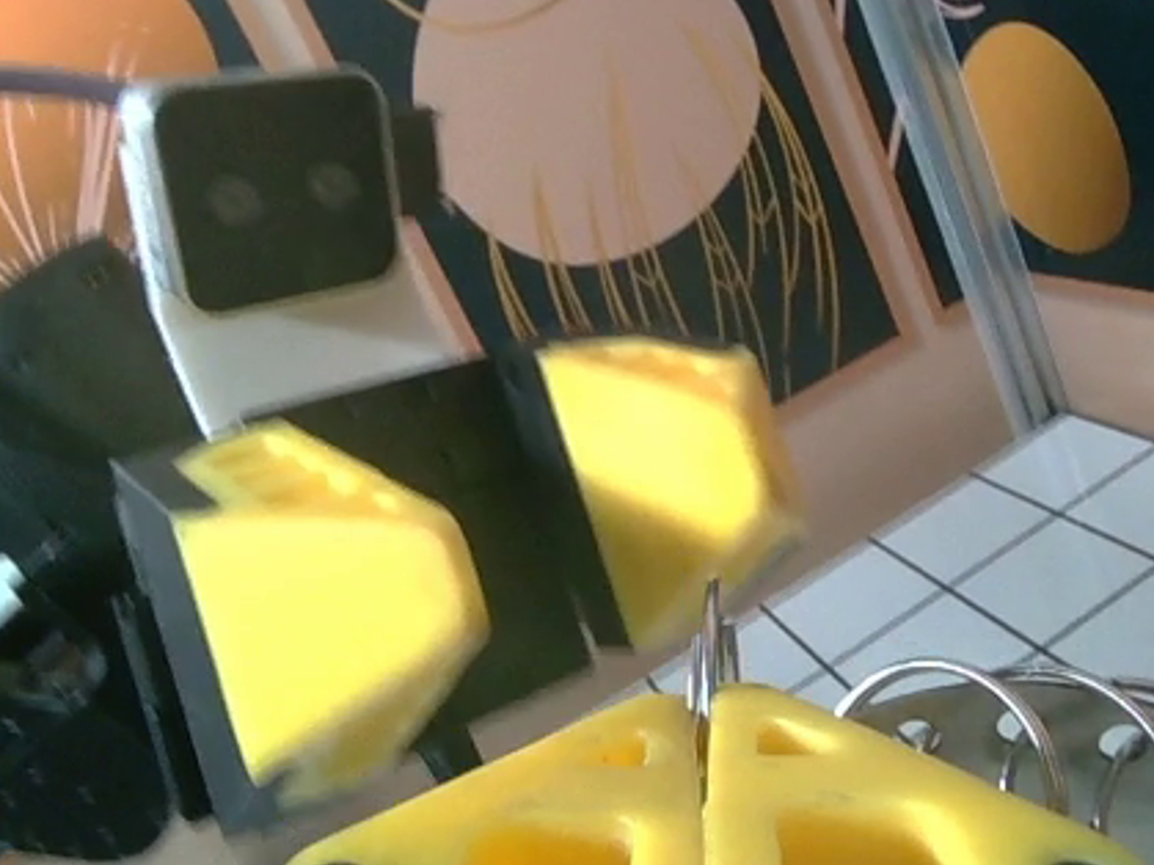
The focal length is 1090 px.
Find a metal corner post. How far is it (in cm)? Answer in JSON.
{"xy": [995, 309], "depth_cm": 90.2}
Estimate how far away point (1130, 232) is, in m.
0.751
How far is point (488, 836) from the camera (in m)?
0.070
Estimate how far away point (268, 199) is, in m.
0.201
